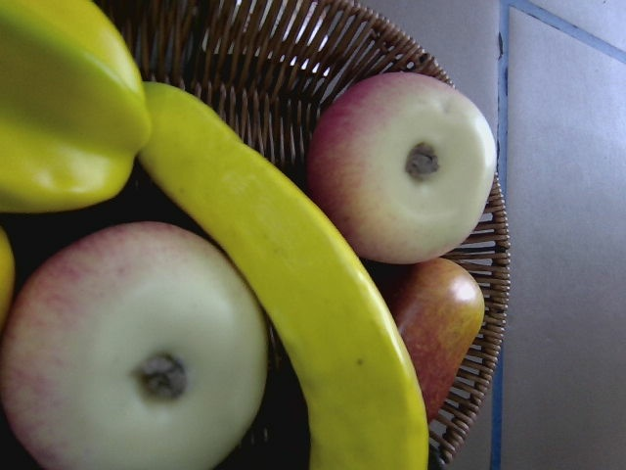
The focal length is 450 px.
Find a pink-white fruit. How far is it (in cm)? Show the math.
Pixel: (401, 159)
Endpoints: (344, 93), (465, 238)
Apparent size = √((465 - 344)² + (238 - 93)²) = 189 px
True size ≈ 7.6 cm
Depth = focal length · true size / apparent size = 450 · 7.6 / 189 = 18.1 cm
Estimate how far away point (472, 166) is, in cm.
17.4
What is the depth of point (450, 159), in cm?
17.1
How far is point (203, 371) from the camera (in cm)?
12.6
